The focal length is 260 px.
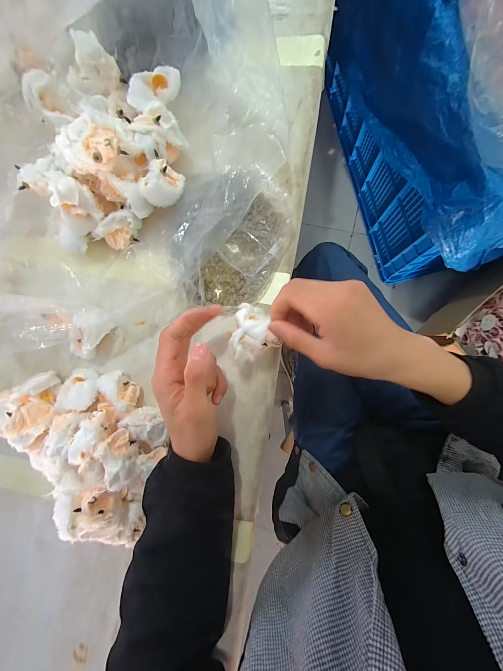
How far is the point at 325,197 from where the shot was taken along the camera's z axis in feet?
3.425

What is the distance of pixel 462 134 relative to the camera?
498mm

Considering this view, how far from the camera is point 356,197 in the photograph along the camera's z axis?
1.017 metres

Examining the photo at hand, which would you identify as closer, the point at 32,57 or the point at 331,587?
the point at 331,587

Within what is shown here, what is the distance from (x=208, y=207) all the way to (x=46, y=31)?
0.366 metres

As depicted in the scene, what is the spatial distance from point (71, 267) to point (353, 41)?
98.4 cm

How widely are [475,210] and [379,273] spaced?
18.04 inches

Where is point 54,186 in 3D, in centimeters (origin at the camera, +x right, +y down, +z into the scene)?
(-21.1, -16.0, 27.6)

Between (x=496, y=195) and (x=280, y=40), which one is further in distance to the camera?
(x=496, y=195)

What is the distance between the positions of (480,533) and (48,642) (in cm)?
52.4

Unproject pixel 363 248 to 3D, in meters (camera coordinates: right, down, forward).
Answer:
(0.439, -0.341, 1.007)

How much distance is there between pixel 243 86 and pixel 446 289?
3.316 ft

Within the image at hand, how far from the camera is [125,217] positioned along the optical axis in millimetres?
316

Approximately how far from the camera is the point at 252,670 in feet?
0.722

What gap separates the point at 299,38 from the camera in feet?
1.131

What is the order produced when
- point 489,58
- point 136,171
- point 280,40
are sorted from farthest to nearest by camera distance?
point 489,58, point 280,40, point 136,171

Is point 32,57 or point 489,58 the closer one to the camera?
point 32,57

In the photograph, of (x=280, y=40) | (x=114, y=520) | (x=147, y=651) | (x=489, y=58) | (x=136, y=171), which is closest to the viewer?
(x=147, y=651)

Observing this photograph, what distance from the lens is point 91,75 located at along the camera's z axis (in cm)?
31.2

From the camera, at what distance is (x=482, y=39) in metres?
0.436

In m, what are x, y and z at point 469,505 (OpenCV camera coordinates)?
(0.215, 0.168, 0.254)

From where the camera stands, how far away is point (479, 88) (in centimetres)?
44.7

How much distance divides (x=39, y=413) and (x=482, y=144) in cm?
82.4
